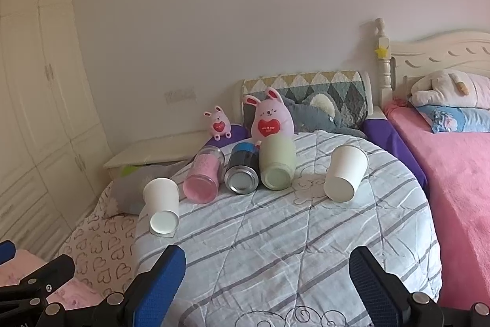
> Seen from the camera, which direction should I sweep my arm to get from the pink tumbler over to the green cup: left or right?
Right.
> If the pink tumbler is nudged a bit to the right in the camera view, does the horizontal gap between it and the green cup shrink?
Yes.
